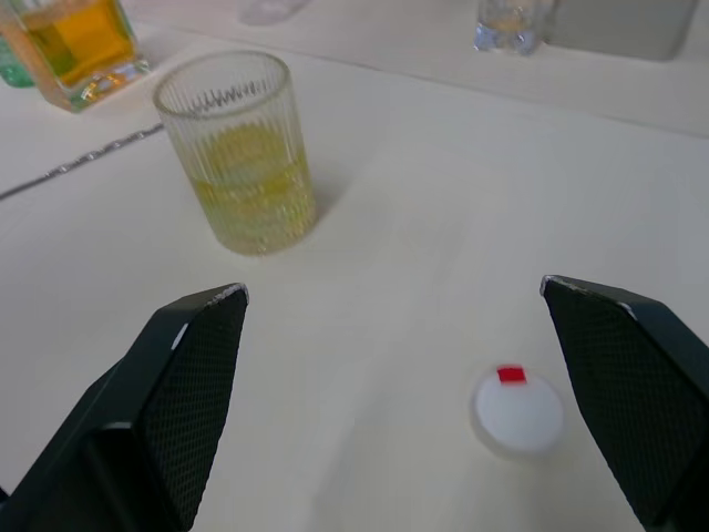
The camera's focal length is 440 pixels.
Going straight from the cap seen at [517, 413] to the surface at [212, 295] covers 15.8 cm.
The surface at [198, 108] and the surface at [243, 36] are 29.1 cm apart.
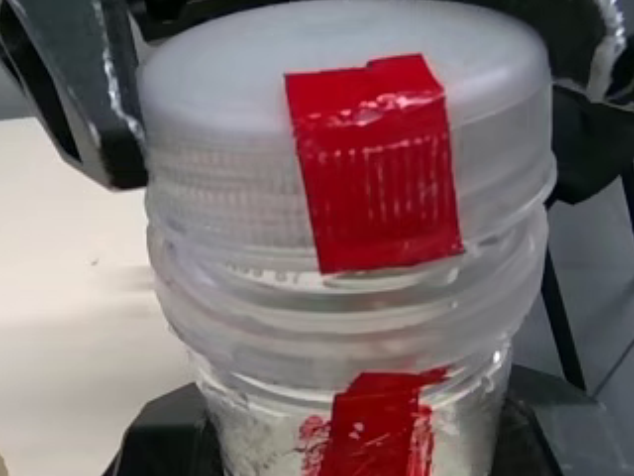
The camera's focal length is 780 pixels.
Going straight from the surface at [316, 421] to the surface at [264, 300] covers 1.3 cm.
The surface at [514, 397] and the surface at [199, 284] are 3.4 cm apart.
